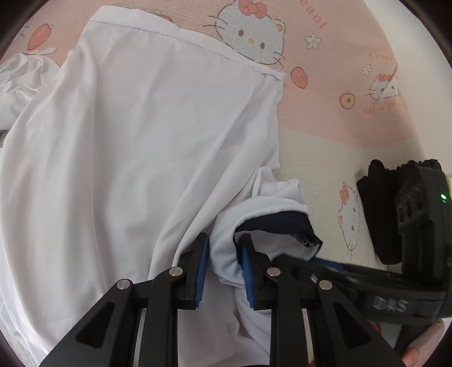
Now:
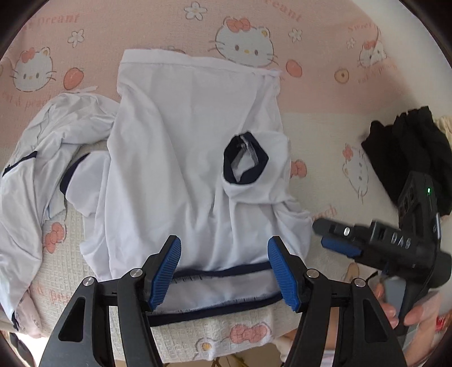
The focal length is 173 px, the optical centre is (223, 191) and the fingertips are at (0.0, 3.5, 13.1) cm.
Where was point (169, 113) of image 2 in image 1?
[115, 95]
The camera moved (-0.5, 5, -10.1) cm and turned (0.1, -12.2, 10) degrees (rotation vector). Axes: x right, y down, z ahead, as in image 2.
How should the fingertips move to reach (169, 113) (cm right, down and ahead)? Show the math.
Same point in image 1: (115, 95)
Lens distortion: too large to triangulate
Depth by eye ≈ 24.8 cm
Right of the camera ≈ -8.8 cm
Down from the camera ≈ -12.7 cm
Offset = (right, down, depth) - fingertips = (-8.8, -12.7, 24.8) - (0.0, 3.5, 13.1) = (-8.8, -16.2, 11.7) cm
Would closing now pinch that exact spot? no
